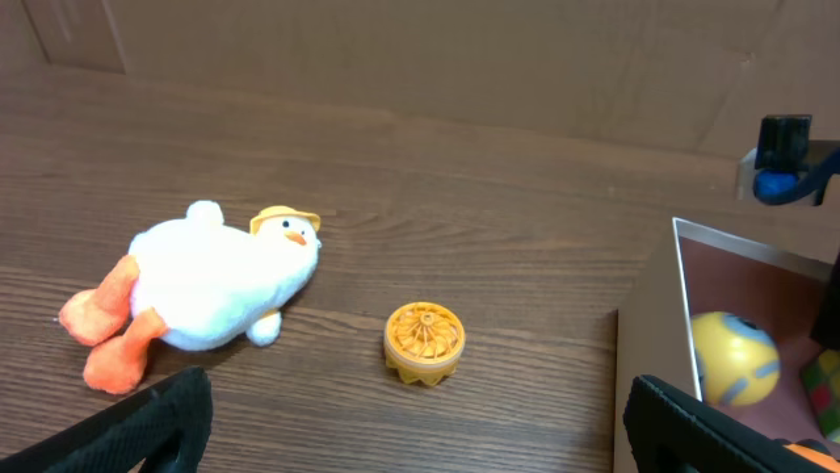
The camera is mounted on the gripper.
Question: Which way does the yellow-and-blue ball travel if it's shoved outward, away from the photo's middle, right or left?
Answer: Right

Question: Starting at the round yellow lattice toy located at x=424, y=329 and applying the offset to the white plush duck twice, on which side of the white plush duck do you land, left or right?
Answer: Left

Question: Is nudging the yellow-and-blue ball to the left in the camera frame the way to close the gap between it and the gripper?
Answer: Yes

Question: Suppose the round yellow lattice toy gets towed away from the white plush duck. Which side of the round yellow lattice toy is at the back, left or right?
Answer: Left

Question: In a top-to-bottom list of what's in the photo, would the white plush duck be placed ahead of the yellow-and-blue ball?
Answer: Yes

